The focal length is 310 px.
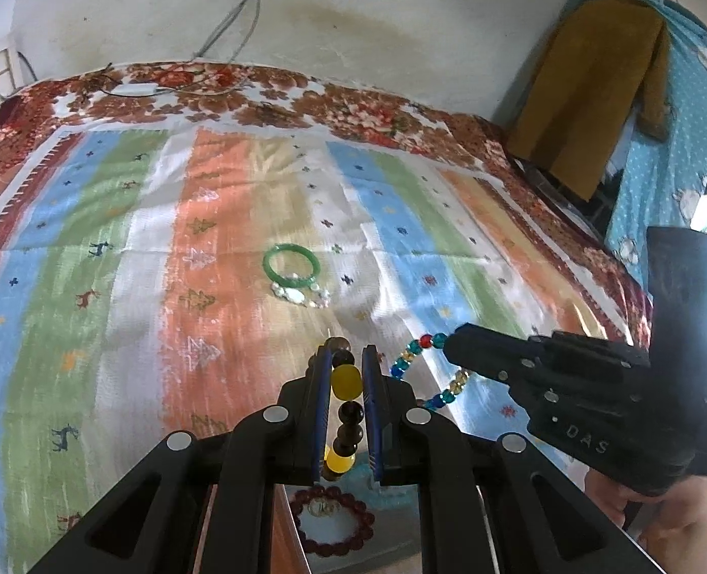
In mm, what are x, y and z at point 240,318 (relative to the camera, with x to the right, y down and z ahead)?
(-122, 35, 324)

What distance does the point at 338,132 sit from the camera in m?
0.775

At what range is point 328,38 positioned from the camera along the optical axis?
805mm

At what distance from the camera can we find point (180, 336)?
281mm

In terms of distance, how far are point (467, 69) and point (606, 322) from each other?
108.1 cm

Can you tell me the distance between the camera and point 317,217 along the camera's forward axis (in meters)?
0.484

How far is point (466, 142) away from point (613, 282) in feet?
2.391

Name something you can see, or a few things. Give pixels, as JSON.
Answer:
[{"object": "multicolour bead bracelet", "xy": [409, 360]}, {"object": "shallow box", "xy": [341, 570]}, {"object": "clear crystal bracelet", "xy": [300, 295]}, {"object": "dark red bead bracelet", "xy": [330, 525]}, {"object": "green bangle", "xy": [291, 266]}]

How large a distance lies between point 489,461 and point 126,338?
0.322 m

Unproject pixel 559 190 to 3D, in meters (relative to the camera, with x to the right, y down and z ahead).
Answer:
(0.872, -0.402, 1.061)

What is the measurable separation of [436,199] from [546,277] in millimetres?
326

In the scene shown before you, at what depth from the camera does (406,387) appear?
0.093 meters

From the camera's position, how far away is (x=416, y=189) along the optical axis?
0.702m

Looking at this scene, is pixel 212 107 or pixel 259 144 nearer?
pixel 259 144

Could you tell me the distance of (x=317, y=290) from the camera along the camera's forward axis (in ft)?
1.274

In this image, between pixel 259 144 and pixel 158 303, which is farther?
pixel 259 144

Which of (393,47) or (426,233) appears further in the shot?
(393,47)

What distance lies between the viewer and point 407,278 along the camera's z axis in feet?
1.507
